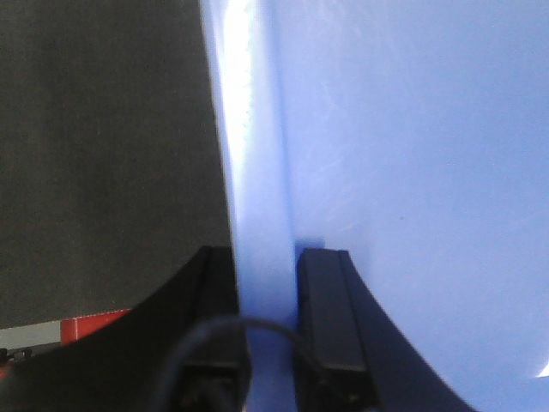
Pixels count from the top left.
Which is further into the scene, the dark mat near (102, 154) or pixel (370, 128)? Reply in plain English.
Farther: the dark mat near (102, 154)
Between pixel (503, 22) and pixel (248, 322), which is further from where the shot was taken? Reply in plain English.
Pixel (503, 22) is farther.
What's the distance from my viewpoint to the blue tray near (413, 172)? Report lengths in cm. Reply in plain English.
13.5 cm from the camera.
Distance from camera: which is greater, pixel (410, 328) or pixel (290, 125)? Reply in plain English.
Pixel (410, 328) is the more distant one.
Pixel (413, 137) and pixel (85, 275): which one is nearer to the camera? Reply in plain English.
Pixel (413, 137) is the nearer one.
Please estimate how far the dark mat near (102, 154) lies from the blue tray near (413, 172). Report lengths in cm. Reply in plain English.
It's about 28.5 cm.
